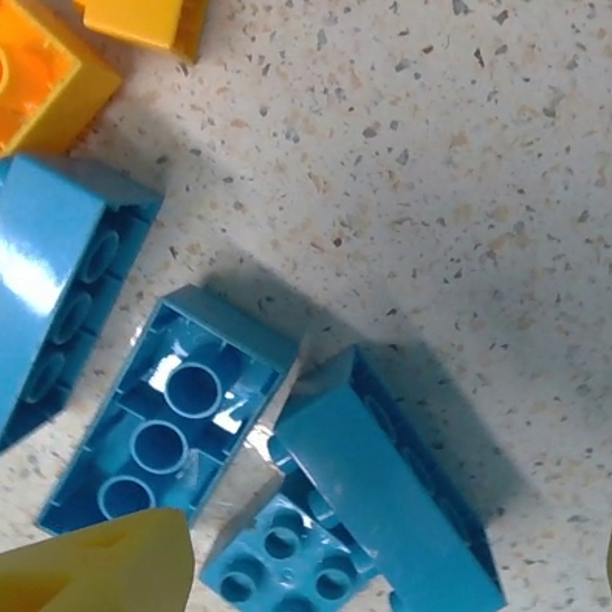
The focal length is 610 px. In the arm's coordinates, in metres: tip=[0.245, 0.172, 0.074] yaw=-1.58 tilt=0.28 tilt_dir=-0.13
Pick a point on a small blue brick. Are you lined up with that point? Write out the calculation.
Small blue brick: at (344, 429)
Where the gripper would land: (392, 447)
Gap right in the picture ≈ -0.010 m
Gap up in the picture ≈ 0.004 m
Picture right, in the arm's axes = (cos(yaw), sin(yaw)) = (cos(-1.58), sin(-1.58)) = (-0.009, -1.000)
Picture up, in the arm's axes = (-sin(yaw), cos(yaw)) = (1.000, -0.009)
Move = gap right × picture right + gap up × picture up = -0.010 × (-0.009, -1.000) + 0.004 × (1.000, -0.009) = (0.004, 0.010) m
Target = tip + move = (0.245, 0.172) + (0.004, 0.010) = (0.249, 0.182) m
Distance to move = √(0.004² + 0.010²) = 0.011 m
Lined up (within 0.02 m)? 0.011 < 0.02, so yes
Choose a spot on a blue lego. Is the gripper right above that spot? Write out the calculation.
Blue lego: at (51, 257)
Where the gripper would land: (392, 447)
Gap right in the picture ≈ -0.066 m
Gap up in the picture ≈ 0.040 m
Picture right, in the arm's axes = (cos(yaw), sin(yaw)) = (cos(-1.58), sin(-1.58)) = (-0.009, -1.000)
Picture up, in the arm's axes = (-sin(yaw), cos(yaw)) = (1.000, -0.009)
Move = gap right × picture right + gap up × picture up = -0.066 × (-0.009, -1.000) + 0.040 × (1.000, -0.009) = (0.041, 0.066) m
Target = tip + move = (0.245, 0.172) + (0.041, 0.066) = (0.286, 0.238) m
Distance to move = √(0.041² + 0.066²) = 0.078 m
Lined up (within 0.02 m)? 0.078 ≥ 0.02, so no
